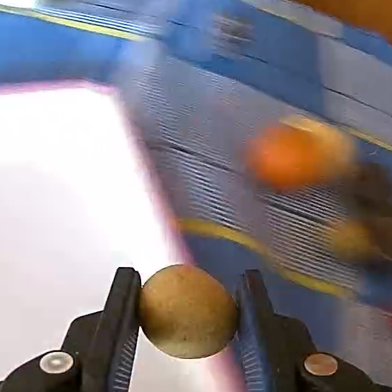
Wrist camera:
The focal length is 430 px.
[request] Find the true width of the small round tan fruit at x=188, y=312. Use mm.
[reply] 26 millimeters
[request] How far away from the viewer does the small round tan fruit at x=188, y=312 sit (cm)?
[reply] 10.0 centimeters
